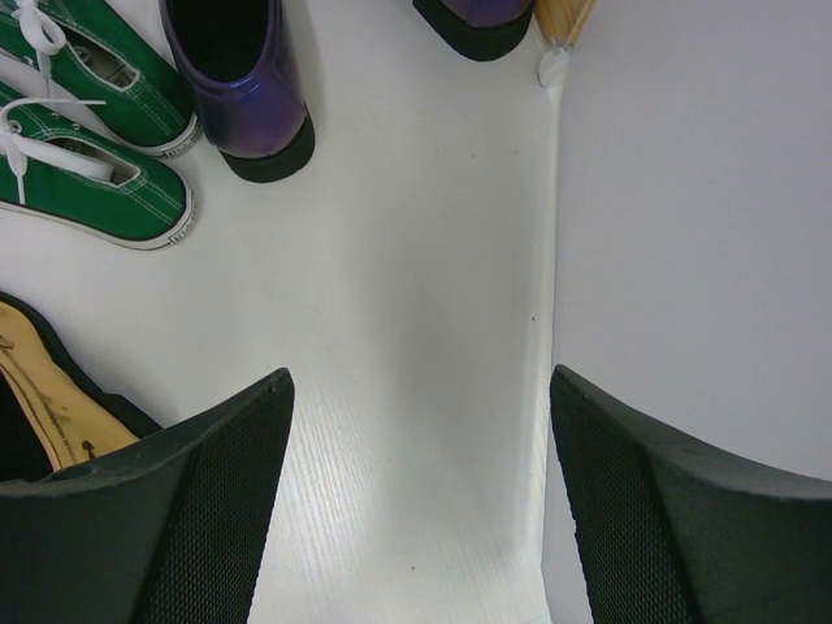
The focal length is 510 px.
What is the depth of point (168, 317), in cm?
37.6
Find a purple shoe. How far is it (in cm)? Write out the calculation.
Location: (232, 51)
Edges: (192, 97), (296, 70)
Span in pixels = sqrt((296 - 192)^2 + (97 - 70)^2) = 107 px
Real span: about 6.7 cm
Distance from the camera = focal length * real span / span in pixels = 510 * 6.7 / 107 = 31.9 cm
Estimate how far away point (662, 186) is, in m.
0.41
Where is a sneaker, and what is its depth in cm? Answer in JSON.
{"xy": [85, 51], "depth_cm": 34.7}
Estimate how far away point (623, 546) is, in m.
0.09
